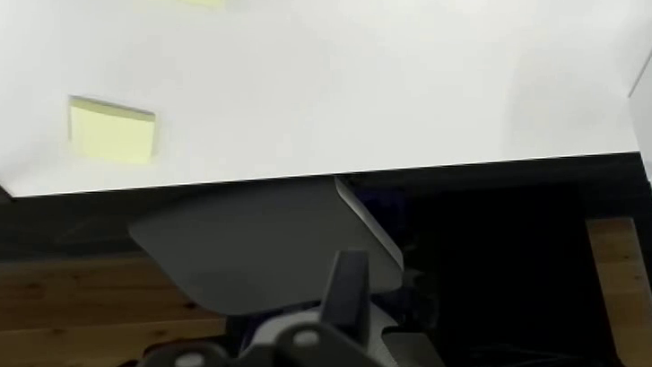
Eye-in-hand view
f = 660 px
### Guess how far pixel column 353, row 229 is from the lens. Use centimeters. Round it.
141 cm.

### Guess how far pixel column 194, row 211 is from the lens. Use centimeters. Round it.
142 cm.

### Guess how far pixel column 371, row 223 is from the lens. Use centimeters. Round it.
142 cm.

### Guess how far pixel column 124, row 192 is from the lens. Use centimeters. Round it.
241 cm.

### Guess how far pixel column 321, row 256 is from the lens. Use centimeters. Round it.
149 cm.

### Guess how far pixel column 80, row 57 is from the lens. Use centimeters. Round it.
65 cm.

